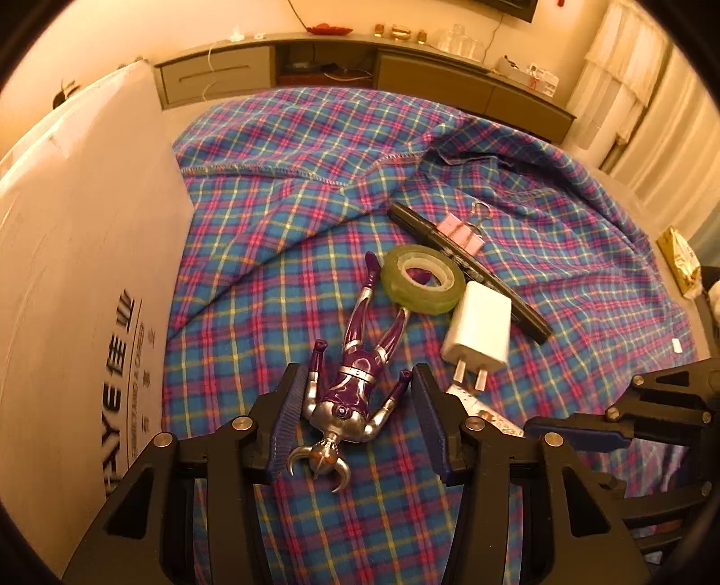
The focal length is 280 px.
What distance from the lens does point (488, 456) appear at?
6.0 cm

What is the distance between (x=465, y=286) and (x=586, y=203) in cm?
22.0

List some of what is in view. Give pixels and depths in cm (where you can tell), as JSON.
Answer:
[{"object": "white charger plug", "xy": [479, 326], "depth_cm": 12.6}, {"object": "plaid cloth", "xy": [314, 189], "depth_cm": 17.3}, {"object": "pink binder clip", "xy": [461, 234], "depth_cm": 17.1}, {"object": "black marker", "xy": [473, 269], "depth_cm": 15.6}, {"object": "green tape roll", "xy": [422, 279], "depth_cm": 14.9}, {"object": "white cardboard box", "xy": [67, 269]}]

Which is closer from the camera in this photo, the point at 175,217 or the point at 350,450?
the point at 350,450

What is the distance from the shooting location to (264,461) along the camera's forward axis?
0.215 feet

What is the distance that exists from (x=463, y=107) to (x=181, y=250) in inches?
57.50

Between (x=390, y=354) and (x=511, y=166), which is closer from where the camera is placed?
(x=390, y=354)

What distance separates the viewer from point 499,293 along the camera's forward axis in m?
0.14

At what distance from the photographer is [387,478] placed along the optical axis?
0.349ft

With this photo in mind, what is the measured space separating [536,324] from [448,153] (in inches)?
6.38

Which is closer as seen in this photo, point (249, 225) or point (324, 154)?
point (249, 225)

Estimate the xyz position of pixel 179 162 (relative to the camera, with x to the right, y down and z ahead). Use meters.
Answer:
(-0.157, -0.121, 0.188)

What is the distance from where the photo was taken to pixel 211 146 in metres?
0.20

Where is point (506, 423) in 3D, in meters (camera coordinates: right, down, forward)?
(0.074, 0.061, 0.112)

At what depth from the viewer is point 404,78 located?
3.175ft

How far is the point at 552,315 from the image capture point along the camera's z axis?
158 mm

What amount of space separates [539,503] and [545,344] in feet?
0.41

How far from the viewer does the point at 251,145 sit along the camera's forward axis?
0.21 metres
